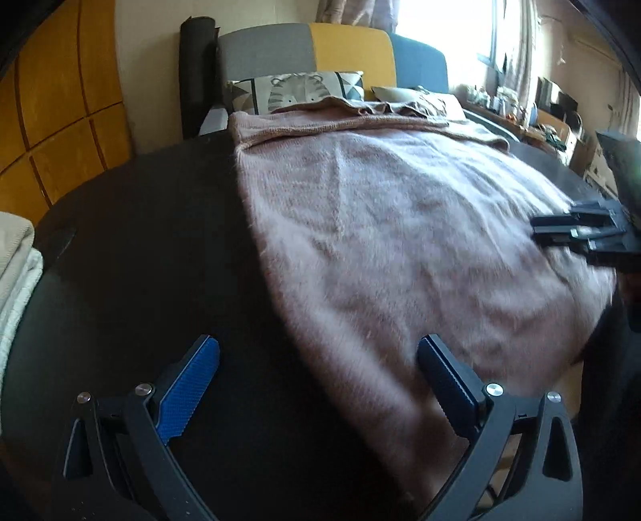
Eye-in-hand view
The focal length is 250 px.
point-to-point distance the dark table at column 132, row 256–the spot at column 184, row 410: 169 millimetres
larger camera distance the spot at column 470, row 277 or the dark table at column 132, row 256: the dark table at column 132, row 256
Euclidean distance the spot at column 273, row 108 to the spot at column 288, row 453: 921 millimetres
